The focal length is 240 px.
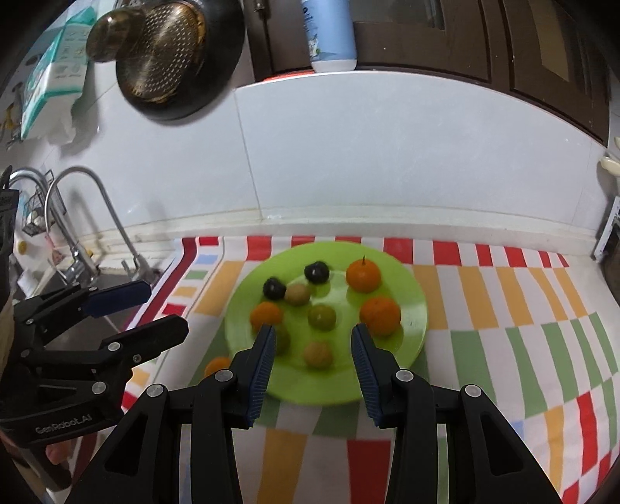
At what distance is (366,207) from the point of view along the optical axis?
12.80 inches

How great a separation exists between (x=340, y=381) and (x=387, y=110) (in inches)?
11.67

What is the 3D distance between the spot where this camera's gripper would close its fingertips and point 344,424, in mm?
108

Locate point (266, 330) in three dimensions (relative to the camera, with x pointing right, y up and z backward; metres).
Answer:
(-0.024, -0.031, -0.113)

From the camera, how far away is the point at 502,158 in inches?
9.04

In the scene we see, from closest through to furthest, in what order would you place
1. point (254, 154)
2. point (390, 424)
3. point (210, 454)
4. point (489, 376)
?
1. point (210, 454)
2. point (390, 424)
3. point (489, 376)
4. point (254, 154)

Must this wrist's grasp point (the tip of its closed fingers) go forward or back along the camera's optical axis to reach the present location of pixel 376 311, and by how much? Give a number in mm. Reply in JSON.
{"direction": "forward", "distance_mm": 85}

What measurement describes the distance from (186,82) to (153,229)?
305mm

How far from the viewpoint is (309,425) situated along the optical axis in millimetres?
171

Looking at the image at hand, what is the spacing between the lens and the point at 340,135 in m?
0.264

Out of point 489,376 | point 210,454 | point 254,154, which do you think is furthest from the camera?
point 254,154

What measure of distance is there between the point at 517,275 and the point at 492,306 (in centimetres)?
9.5

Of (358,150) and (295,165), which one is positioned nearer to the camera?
(358,150)

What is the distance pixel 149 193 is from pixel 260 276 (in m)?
0.286

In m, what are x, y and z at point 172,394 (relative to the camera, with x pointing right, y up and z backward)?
(-0.052, -0.047, -0.067)

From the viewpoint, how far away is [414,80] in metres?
0.198

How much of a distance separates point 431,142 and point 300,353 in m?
0.292

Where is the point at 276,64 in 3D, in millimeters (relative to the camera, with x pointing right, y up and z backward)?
(-54, 295, -253)

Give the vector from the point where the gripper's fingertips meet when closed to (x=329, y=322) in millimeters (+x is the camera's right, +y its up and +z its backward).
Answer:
(14, -20, -105)

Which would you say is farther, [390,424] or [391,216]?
[391,216]

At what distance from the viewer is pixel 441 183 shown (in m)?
0.280

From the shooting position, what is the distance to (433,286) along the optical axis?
273mm

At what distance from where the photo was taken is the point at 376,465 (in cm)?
13.6

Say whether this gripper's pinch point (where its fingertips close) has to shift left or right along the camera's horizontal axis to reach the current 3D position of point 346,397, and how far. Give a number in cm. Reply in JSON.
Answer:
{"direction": "right", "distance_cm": 2.5}

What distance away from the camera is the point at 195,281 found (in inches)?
13.11

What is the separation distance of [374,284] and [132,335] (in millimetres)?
233

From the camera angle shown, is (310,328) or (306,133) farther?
(306,133)
